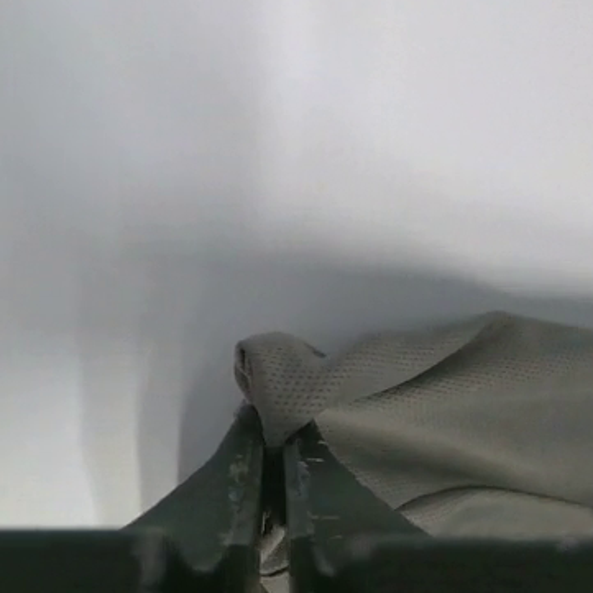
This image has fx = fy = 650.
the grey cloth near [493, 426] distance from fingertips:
2.7 inches.
